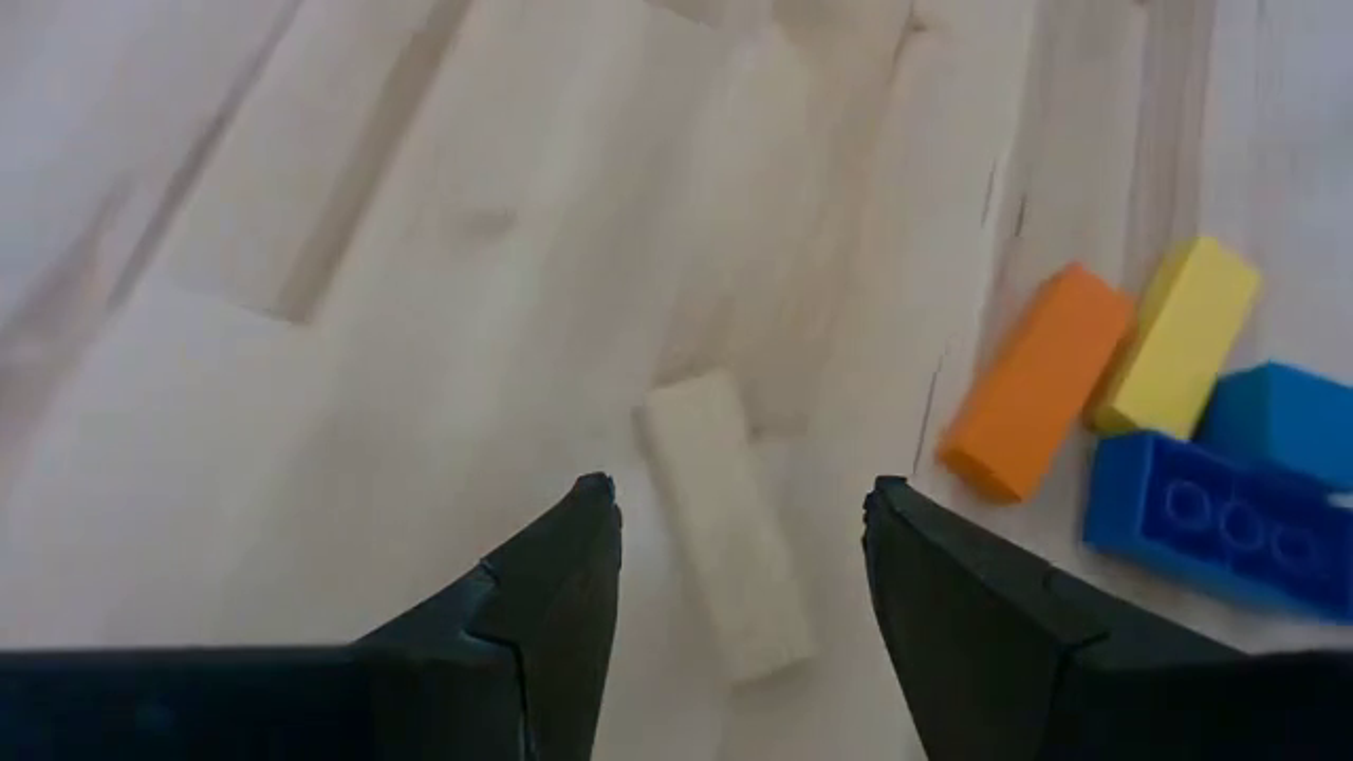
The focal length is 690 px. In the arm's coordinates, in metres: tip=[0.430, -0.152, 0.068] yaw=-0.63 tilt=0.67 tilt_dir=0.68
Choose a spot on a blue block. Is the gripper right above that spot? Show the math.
Blue block: pixel (1237, 529)
Spot straight below the gripper: (668, 540)
Error right in the image ≈ 0.149 m
Error up in the image ≈ 0.002 m
Image right, in the arm's axes = (cos(yaw), sin(yaw)) = (cos(-0.63), sin(-0.63)) = (0.808, -0.589)
Image up, in the arm's axes = (-sin(yaw), cos(yaw)) = (0.589, 0.808)
Move = error right · image right + error up · image up = 0.149 · (0.808, -0.589) + 0.002 · (0.589, 0.808) = (0.122, -0.086) m
New position = tip + move = (0.430, -0.152) + (0.122, -0.086) = (0.552, -0.238) m
Distance to move = √(0.122² + (-0.086)²) = 0.149 m
Lined up (within 0.02 m)? 0.149 ≥ 0.02, so no
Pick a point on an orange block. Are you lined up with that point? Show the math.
Orange block: pixel (1030, 394)
Spot straight below the gripper: (668, 540)
Error right in the image ≈ 0.098 m
Error up in the image ≈ 0.039 m
Image right, in the arm's axes = (cos(yaw), sin(yaw)) = (cos(-0.63), sin(-0.63)) = (0.808, -0.589)
Image up, in the arm's axes = (-sin(yaw), cos(yaw)) = (0.589, 0.808)
Move = error right · image right + error up · image up = 0.098 · (0.808, -0.589) + 0.039 · (0.589, 0.808) = (0.102, -0.026) m
New position = tip + move = (0.430, -0.152) + (0.102, -0.026) = (0.532, -0.178) m
Distance to move = √(0.102² + (-0.026)²) = 0.105 m
Lined up (within 0.02 m)? 0.105 ≥ 0.02, so no
